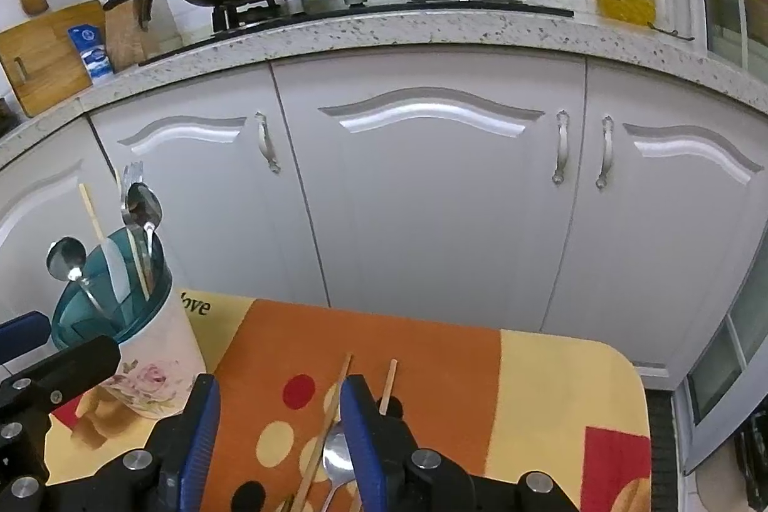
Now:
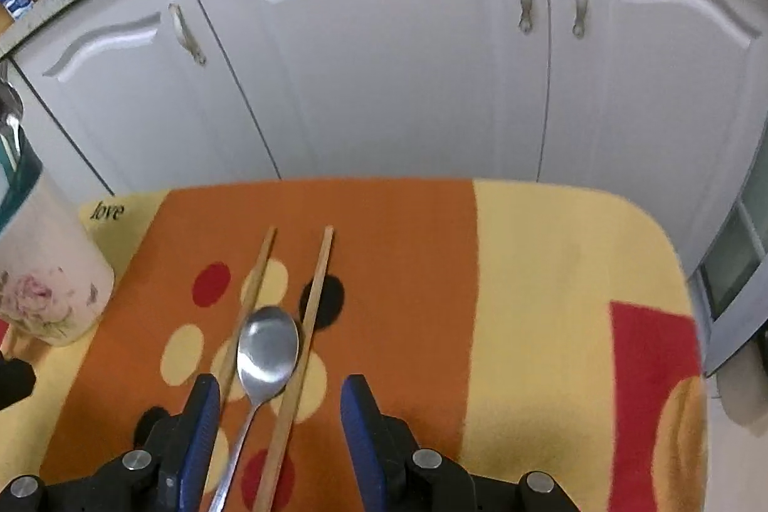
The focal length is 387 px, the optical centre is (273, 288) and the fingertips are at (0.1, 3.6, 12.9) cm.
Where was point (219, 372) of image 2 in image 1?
[308, 461]
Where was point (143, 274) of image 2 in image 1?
[236, 371]
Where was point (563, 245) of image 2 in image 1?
[560, 381]
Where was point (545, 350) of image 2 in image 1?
[538, 457]
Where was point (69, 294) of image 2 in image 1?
[178, 381]
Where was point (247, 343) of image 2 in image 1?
[332, 442]
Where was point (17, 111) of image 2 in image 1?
[155, 217]
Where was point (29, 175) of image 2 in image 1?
[162, 280]
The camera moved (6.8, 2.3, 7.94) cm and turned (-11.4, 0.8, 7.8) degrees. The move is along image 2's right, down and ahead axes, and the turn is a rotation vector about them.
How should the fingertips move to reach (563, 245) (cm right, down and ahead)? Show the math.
In image 1: (560, 381)
Lens distortion: too large to triangulate
Depth: about 18.5 cm
Right of the camera: about 17.6 cm
Down from the camera: about -2.6 cm
Offset = (right, down, depth) - fingertips = (17.6, -2.6, 18.5) - (0.1, 3.6, 12.9) = (17.5, -6.2, 5.6) cm
Would the fingertips close on that exact spot? no
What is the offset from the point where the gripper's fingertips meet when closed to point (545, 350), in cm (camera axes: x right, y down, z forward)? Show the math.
In image 1: (538, 457)
Lens distortion: too large to triangulate
Depth: about 16.0 cm
Right of the camera: about 13.9 cm
Down from the camera: about 3.2 cm
Offset = (right, down, depth) - fingertips = (13.9, 3.2, 16.0) - (0.1, 3.6, 12.9) = (13.8, -0.4, 3.1) cm
Would the fingertips close on that exact spot? no
